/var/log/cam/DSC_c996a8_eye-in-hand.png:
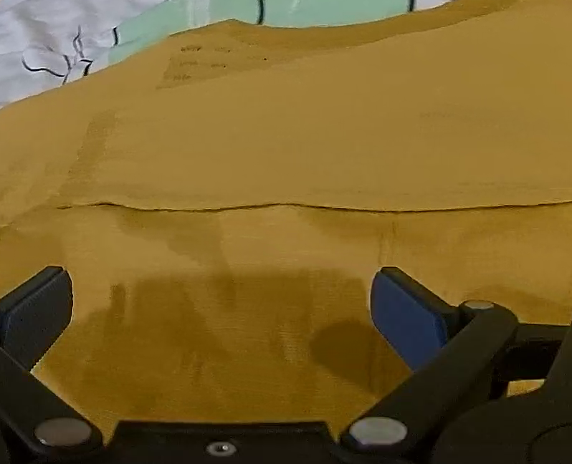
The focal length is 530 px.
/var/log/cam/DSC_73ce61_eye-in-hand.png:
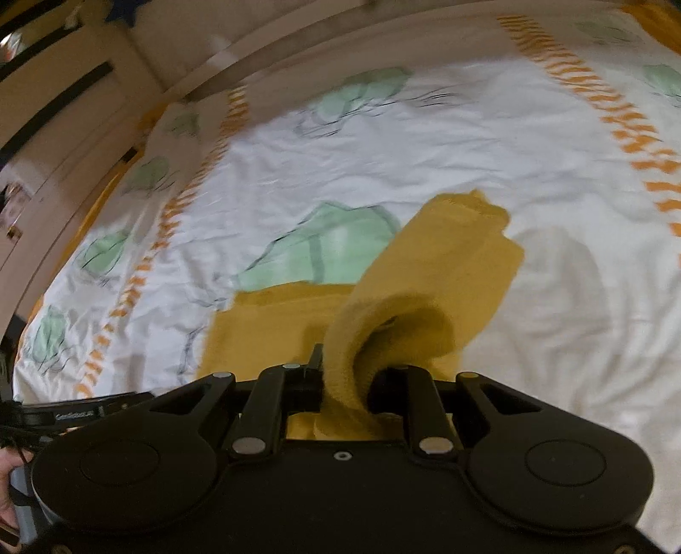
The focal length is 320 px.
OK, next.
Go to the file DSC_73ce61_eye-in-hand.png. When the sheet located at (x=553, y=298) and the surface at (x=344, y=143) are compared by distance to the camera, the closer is the sheet located at (x=553, y=298).
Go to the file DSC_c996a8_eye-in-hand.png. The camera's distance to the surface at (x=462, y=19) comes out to 25.6 centimetres.
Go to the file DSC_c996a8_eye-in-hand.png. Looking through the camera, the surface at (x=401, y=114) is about 23.2 centimetres away.
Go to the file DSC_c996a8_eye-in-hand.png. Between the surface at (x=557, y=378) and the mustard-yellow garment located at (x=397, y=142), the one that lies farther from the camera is the mustard-yellow garment located at (x=397, y=142).
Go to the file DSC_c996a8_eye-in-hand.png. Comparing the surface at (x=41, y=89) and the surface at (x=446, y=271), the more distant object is the surface at (x=41, y=89).
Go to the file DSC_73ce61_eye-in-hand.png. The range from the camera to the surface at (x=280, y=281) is 35.2 centimetres.
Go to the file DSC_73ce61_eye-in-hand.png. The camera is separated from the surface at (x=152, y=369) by 35.6 centimetres.
